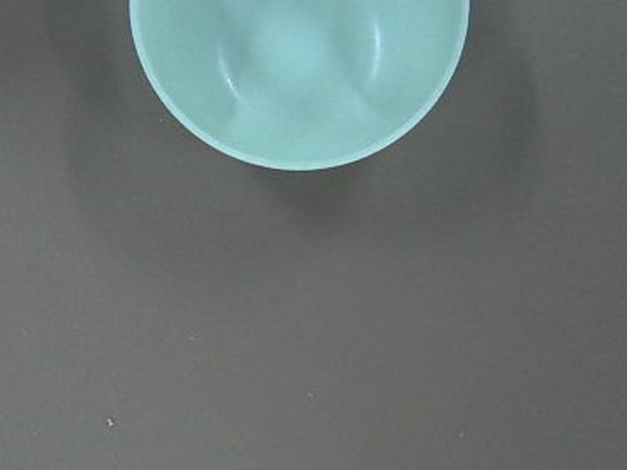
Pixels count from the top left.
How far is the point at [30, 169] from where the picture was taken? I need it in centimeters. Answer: approximately 35.8 centimeters
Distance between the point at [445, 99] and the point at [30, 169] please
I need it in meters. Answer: approximately 0.195 meters
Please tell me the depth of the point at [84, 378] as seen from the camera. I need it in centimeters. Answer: approximately 34.9 centimeters
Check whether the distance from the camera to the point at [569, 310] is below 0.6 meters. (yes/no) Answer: yes
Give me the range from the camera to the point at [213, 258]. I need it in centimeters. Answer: approximately 35.7 centimeters
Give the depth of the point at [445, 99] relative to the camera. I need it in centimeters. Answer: approximately 37.0 centimeters
